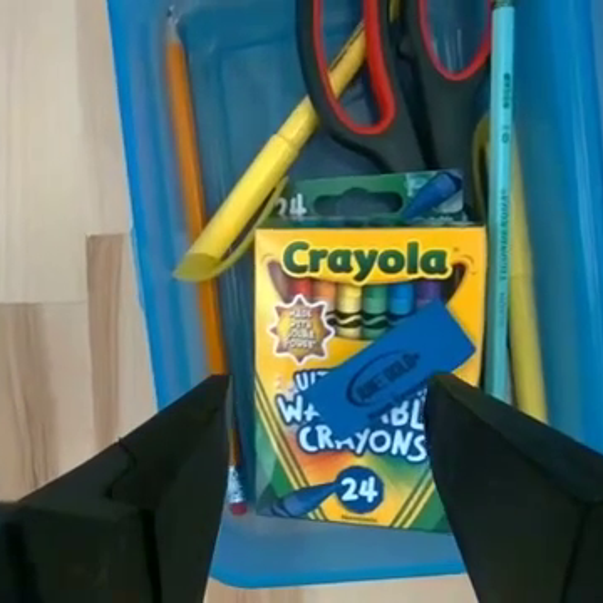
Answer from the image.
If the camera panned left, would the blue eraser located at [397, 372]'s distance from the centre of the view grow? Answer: yes
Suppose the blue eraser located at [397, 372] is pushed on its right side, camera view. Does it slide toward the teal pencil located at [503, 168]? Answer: no
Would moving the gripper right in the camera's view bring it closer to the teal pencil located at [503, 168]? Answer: yes
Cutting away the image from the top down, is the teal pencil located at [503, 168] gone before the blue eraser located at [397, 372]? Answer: yes
